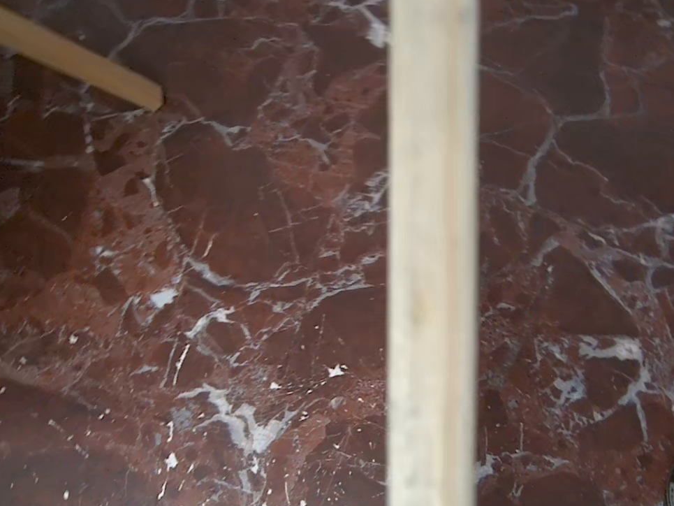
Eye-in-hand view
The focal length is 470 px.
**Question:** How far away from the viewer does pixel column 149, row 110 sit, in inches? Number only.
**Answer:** 18.9

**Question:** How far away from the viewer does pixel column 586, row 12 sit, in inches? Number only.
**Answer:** 17.1

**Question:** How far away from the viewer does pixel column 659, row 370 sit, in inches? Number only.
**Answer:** 13.2

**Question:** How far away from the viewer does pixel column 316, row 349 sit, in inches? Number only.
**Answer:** 15.4

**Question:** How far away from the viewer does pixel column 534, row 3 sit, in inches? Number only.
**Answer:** 17.5

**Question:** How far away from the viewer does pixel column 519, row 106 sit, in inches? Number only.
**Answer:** 16.5

